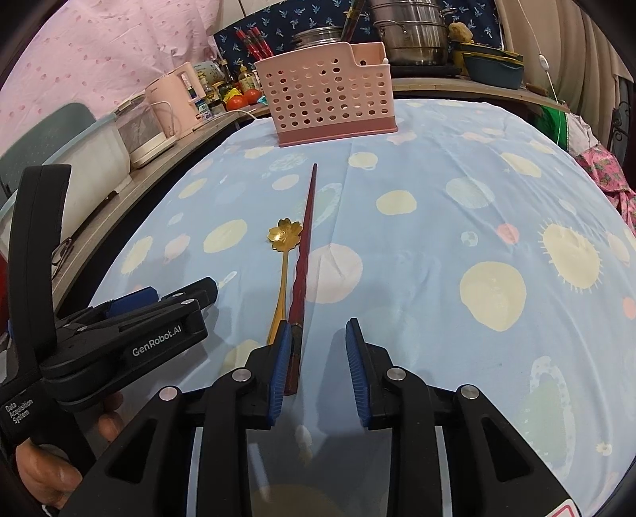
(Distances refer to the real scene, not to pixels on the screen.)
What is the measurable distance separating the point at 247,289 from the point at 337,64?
11.92 inches

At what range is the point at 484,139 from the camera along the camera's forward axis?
246 millimetres

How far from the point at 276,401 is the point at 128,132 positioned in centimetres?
86.4

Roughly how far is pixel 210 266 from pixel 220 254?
1.5 centimetres

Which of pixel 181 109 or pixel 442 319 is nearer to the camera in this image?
pixel 442 319

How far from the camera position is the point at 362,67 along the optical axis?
0.805ft

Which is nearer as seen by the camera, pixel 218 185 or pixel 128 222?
pixel 218 185

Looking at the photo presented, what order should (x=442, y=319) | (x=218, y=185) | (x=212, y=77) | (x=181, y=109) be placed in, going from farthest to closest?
(x=212, y=77), (x=181, y=109), (x=218, y=185), (x=442, y=319)

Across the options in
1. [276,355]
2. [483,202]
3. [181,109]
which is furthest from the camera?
[181,109]

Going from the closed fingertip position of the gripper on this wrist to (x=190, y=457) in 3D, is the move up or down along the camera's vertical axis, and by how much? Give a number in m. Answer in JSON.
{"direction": "down", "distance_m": 0.023}

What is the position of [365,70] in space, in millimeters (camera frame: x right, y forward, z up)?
(62, 249, 263)

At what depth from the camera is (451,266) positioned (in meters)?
0.139

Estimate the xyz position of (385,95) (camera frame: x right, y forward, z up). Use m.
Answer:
(0.092, 0.275, 0.240)

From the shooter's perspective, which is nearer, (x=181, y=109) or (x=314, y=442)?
(x=314, y=442)

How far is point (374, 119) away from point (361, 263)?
0.856 ft

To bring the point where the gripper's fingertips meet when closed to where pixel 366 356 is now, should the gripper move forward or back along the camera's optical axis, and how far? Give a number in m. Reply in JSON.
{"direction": "back", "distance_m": 0.044}

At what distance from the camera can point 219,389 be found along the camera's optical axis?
0.066 meters

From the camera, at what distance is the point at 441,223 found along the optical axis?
0.165m

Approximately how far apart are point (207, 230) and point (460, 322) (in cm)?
23.8

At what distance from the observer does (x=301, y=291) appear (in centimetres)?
15.5

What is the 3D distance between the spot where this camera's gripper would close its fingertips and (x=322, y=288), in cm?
3.4

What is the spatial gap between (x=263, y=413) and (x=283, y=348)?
0.115ft

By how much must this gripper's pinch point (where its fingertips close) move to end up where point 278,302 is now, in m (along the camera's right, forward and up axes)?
(-0.027, 0.025, 0.014)

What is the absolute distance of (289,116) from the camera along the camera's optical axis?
0.314m

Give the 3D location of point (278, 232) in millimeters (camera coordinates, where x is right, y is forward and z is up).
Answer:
(-33, 191, 28)

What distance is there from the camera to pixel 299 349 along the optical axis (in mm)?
127

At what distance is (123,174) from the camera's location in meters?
0.402
